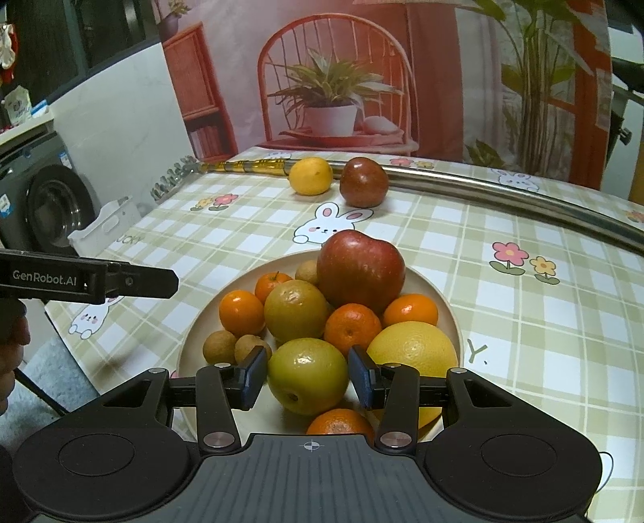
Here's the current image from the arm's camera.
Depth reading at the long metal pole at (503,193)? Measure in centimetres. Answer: Depth: 30.9 centimetres.
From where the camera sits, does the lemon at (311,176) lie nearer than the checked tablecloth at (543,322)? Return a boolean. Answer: false
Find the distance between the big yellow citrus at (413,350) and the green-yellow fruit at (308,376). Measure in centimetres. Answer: approx 5.5 centimetres
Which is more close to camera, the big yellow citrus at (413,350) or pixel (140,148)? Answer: the big yellow citrus at (413,350)
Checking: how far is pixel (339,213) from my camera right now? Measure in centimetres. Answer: 36.7 centimetres from the camera.
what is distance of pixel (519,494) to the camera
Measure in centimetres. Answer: 3.4 centimetres from the camera.
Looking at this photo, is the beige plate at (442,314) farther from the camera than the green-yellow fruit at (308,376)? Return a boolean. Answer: true
